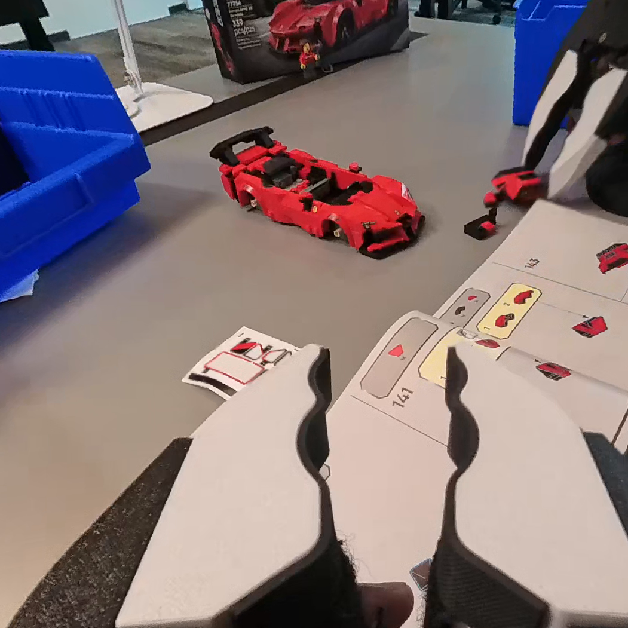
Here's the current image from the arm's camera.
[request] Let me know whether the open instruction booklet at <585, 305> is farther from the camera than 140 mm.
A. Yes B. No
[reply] A
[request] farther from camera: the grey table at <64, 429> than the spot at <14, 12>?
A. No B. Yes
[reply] A
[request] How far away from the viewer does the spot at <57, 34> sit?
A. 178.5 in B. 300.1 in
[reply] A
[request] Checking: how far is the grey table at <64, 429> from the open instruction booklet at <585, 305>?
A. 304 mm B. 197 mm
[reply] A
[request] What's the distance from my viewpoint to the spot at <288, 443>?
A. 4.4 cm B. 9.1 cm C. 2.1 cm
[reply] B
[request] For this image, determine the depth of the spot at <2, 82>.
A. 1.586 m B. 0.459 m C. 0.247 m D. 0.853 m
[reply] B
